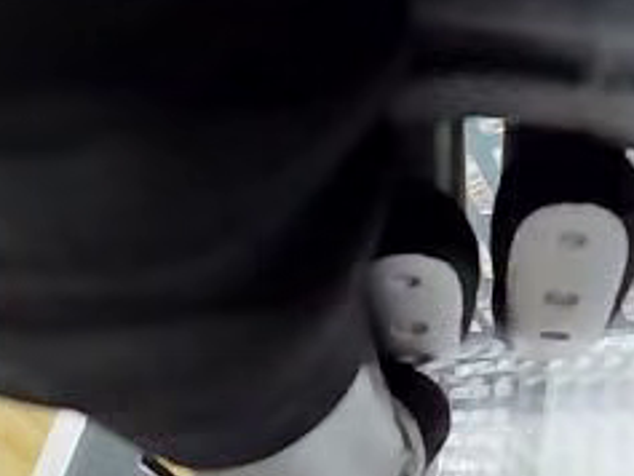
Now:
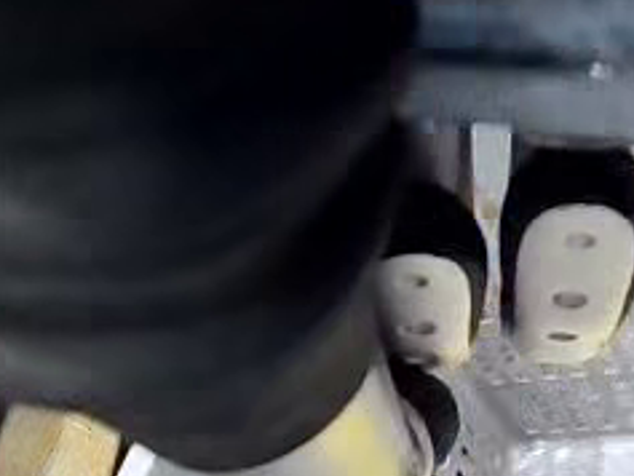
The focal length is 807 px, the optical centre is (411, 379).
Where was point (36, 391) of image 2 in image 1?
on the gripper
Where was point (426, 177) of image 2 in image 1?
on the gripper
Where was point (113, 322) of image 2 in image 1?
on the gripper
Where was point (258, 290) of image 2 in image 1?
on the gripper
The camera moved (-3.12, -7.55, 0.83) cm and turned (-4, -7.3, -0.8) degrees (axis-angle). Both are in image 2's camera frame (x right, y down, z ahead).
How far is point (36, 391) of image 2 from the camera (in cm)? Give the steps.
Match in image 1: it moves with the camera, so can't triangulate
Estimated depth ≈ 6.6 cm
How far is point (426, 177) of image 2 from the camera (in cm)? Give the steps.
Match in image 1: it moves with the camera, so can't triangulate
Estimated depth ≈ 8.9 cm
